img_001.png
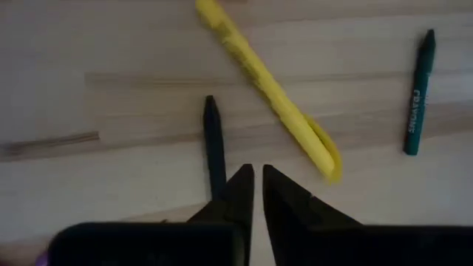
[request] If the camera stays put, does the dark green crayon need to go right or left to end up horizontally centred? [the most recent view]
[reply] left
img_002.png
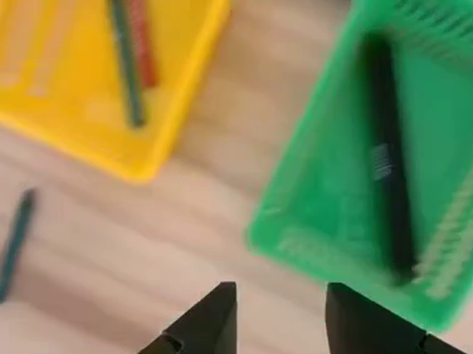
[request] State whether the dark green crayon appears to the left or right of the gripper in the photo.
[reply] left
